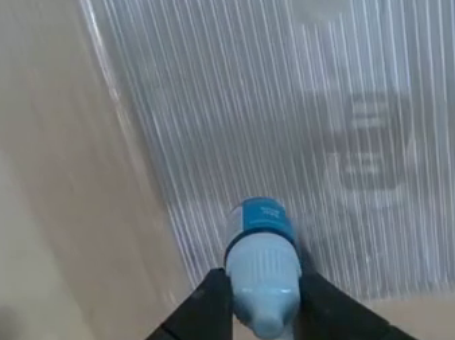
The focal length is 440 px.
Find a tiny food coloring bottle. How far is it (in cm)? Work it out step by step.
Location: (260, 256)
Opposite edges: (225, 268), (300, 268)
Size in the image = 300 − 225 = 75 px
Actual size ≈ 1.7 cm
Depth = focal length × actual size ÷ size in the image = 440 × 1.7 ÷ 75 = 10.0 cm
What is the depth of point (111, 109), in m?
0.13
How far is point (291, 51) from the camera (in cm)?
12.5
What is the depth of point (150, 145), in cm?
13.7
